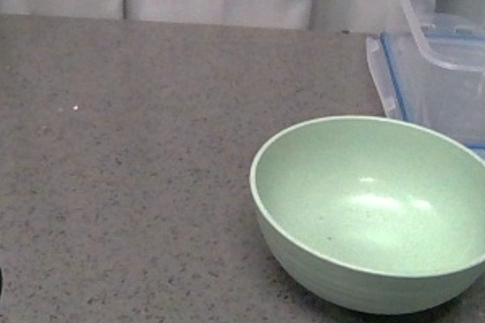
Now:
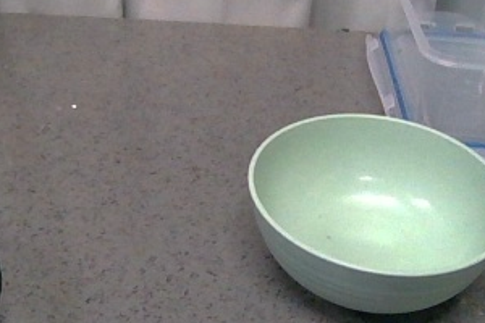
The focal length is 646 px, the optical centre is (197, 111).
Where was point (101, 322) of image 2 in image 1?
[103, 322]
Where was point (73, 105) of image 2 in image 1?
[74, 107]
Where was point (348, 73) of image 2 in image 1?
[348, 75]
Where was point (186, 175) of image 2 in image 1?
[187, 176]
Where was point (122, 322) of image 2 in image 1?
[124, 322]
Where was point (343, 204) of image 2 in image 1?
[344, 205]
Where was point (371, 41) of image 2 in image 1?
[371, 42]
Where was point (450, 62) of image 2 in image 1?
[450, 64]
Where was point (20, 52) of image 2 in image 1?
[21, 53]
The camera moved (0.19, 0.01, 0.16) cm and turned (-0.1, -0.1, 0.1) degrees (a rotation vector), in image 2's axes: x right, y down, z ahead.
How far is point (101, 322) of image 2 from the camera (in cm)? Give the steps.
In image 1: (103, 322)
Lens distortion: small
With the camera's turn undone = (103, 322) rotated by (0.1, 0.1, -0.1) degrees = (105, 321)
Shift in x = 105 - 101 = 4 px, too small to triangulate
Depth ≈ 33.4 cm
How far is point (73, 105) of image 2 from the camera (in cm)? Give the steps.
In image 1: (74, 107)
Lens distortion: small
With the camera's turn undone = (74, 107) rotated by (0.1, 0.1, -0.1) degrees = (75, 106)
Shift in x = 75 - 73 = 2 px, too small to triangulate
Depth ≈ 53.1 cm
